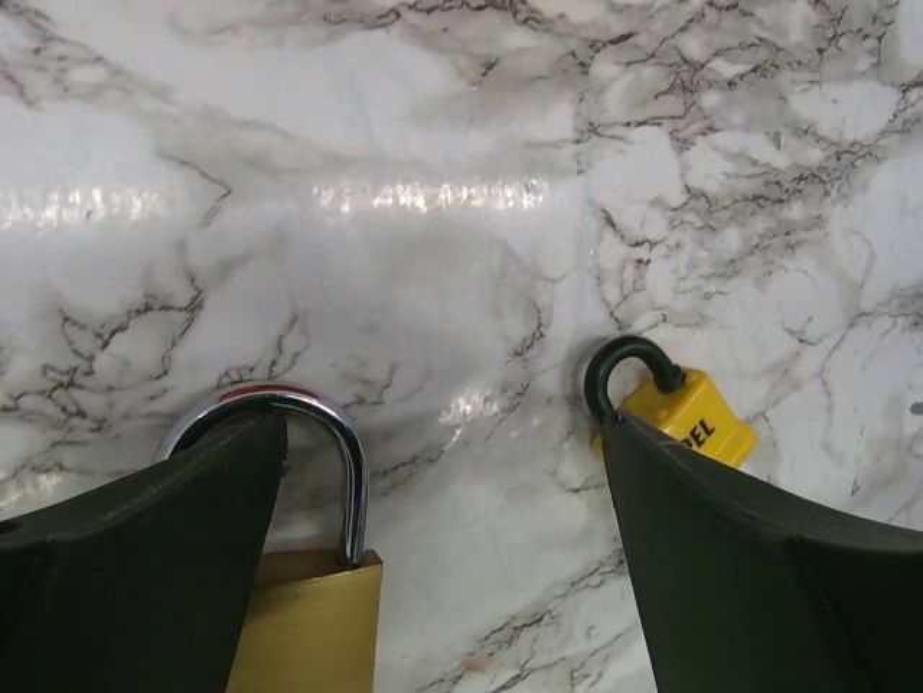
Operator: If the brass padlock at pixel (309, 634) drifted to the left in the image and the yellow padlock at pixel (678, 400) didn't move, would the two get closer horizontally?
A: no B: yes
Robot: A
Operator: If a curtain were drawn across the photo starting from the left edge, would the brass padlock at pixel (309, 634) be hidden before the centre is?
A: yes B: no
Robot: A
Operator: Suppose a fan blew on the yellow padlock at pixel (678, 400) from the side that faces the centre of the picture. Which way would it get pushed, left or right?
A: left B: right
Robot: B
